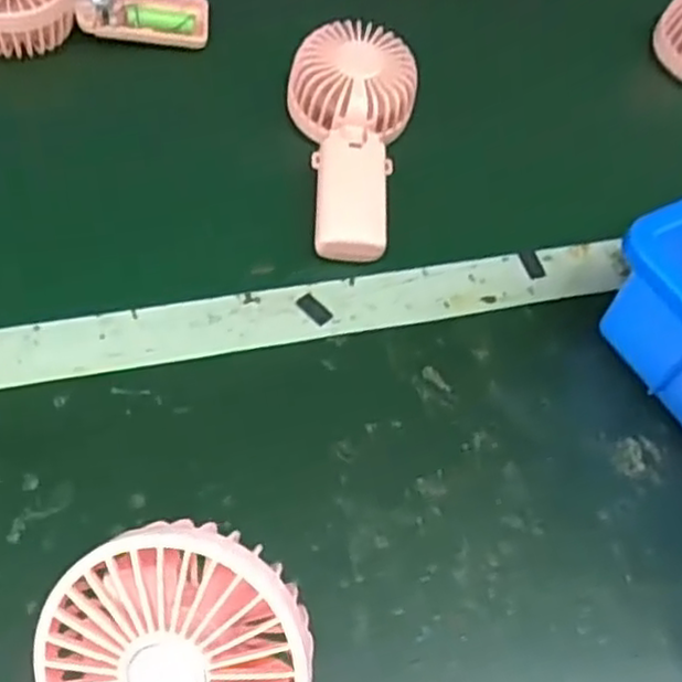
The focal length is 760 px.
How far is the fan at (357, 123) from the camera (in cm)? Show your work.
Edges: (368, 23), (321, 258)
True size: about 16.3 cm
Apparent size = sqrt((368 - 321)^2 + (258 - 23)^2) = 240 px
Distance = focal length * true size / apparent size = 760 * 16.3 / 240 = 51.6 cm
